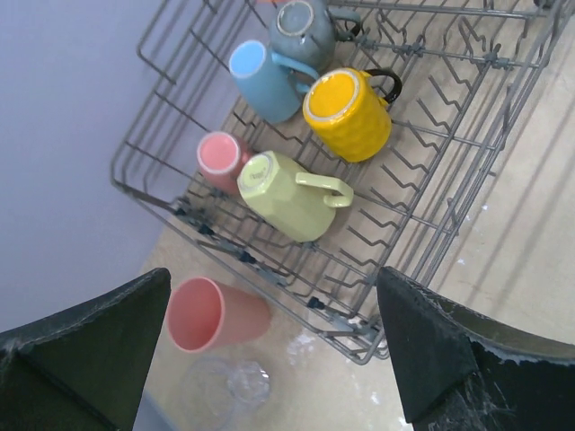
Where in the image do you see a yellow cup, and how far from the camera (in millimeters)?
(346,112), 388 millimeters

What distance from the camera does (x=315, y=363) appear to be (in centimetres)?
45.6

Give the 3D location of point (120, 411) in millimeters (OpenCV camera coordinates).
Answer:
(-52, 59, 105)

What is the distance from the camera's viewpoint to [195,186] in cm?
62.6

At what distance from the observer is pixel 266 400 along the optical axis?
47.1cm

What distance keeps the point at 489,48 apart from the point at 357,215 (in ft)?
0.926

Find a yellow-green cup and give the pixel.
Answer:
[287, 193]

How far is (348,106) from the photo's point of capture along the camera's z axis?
38.8 centimetres

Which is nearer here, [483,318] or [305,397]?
[483,318]

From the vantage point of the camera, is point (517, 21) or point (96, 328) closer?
point (96, 328)

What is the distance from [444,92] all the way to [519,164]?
142mm

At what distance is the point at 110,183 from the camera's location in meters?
0.512

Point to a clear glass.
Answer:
(225, 391)

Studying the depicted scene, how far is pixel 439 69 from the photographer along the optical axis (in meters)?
0.489

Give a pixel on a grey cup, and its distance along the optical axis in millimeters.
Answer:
[305, 31], 469 millimeters

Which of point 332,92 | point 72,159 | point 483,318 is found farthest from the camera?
point 72,159

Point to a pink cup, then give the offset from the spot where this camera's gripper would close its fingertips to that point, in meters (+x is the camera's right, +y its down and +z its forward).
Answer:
(220, 157), offset (-0.085, -0.105, 0.310)

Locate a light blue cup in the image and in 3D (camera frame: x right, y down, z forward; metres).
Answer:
(265,76), at (-0.035, -0.190, 0.467)

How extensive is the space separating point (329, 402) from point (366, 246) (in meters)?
0.203

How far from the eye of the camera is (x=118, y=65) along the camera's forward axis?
1.580 feet

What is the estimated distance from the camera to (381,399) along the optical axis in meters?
0.409

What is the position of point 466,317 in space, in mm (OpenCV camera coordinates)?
(46, 26, 91)

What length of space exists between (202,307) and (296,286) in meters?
0.131
